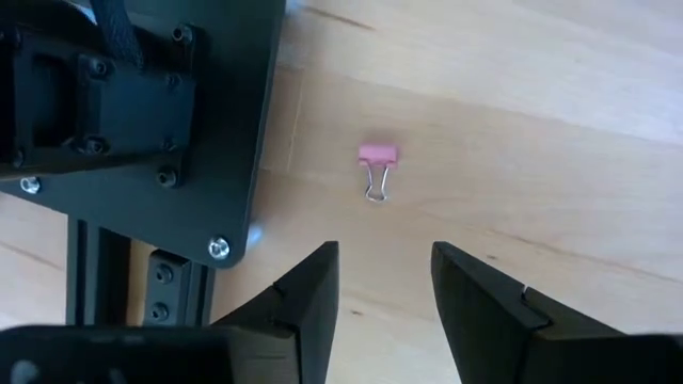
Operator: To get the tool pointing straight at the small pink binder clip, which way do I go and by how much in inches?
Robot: right by 0.1; up by 0.9
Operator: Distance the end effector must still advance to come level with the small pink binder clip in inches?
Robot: 1.6
